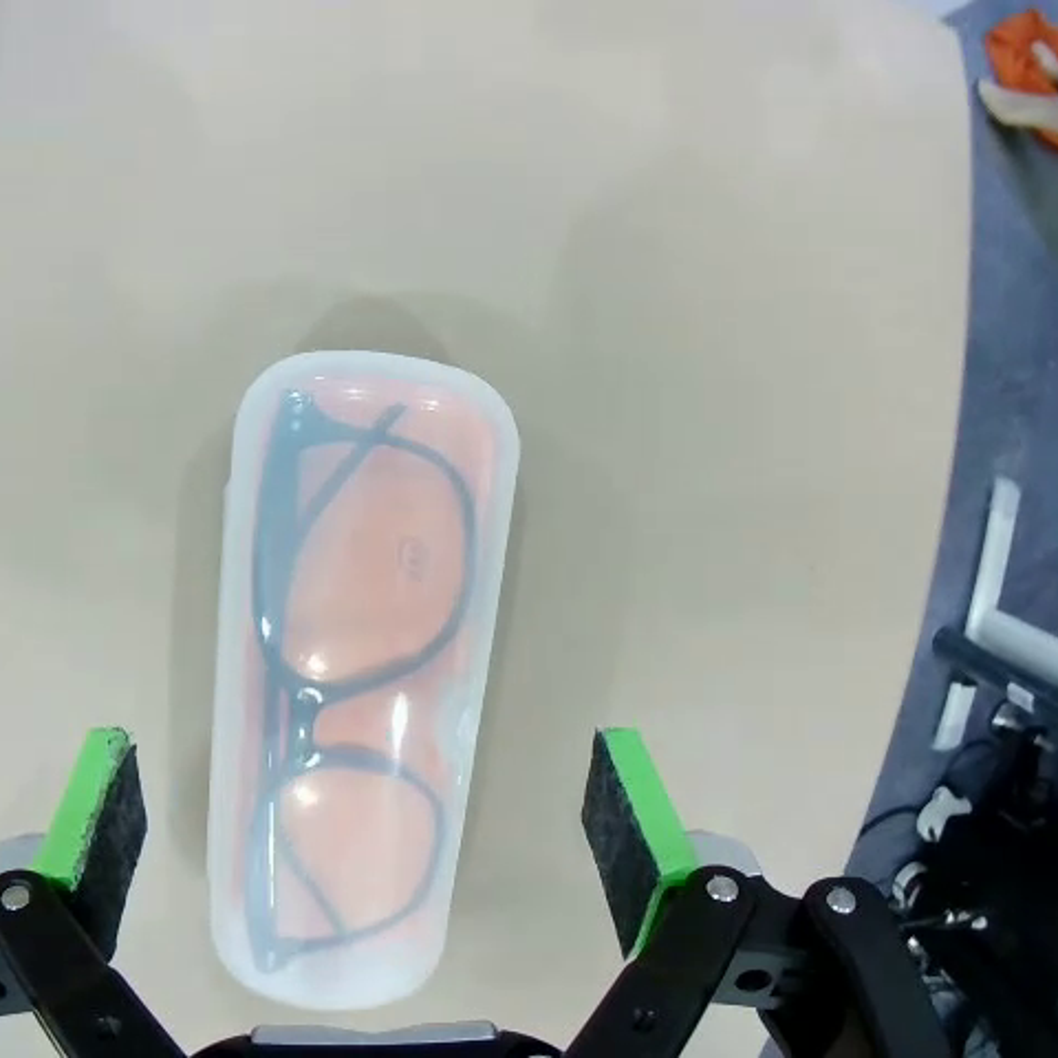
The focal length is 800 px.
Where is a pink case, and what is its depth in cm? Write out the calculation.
Pixel: (366, 664)
Edges: (216, 663), (482, 701)
Size in the image = √((482 - 216)² + (701 - 663)²) = 269 px
True size ≈ 6.9 cm
Distance = focal length × true size / size in the image = 800 × 6.9 / 269 = 20.5 cm
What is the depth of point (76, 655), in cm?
19.4
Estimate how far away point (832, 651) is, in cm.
20.6
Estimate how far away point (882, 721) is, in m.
0.212
